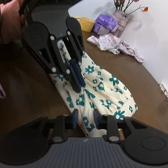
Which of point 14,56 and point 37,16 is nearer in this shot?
point 37,16

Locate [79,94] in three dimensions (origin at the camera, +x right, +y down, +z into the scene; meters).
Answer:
(-0.010, 0.021, 0.186)

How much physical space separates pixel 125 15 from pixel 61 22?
60.7 centimetres

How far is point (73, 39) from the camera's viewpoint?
0.562 feet

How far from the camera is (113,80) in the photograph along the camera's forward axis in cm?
23.2

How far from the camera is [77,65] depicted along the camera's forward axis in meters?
0.179

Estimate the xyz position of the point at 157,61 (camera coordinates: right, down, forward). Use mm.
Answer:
(488, -159, 499)

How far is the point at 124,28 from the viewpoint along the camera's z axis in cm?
62.5

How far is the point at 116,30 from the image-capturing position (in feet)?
1.975

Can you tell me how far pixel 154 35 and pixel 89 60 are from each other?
552mm

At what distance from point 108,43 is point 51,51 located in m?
0.365

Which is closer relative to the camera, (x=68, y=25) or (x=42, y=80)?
(x=68, y=25)

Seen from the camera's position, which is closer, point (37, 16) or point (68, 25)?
point (37, 16)

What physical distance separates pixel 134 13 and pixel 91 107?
30.51 inches

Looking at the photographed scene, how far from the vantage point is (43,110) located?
0.541ft

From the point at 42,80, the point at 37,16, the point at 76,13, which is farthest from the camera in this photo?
the point at 76,13

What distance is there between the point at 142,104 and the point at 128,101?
0.477 ft

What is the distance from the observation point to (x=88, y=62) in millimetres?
280

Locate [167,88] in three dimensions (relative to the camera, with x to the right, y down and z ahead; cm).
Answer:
(55.3, 2.5, 46.8)

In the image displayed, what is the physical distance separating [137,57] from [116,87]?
46.6 cm

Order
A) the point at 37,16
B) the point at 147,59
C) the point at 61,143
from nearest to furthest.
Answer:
the point at 61,143 < the point at 37,16 < the point at 147,59

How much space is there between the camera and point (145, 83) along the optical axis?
1.336 feet

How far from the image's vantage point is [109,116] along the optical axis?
9.3 centimetres
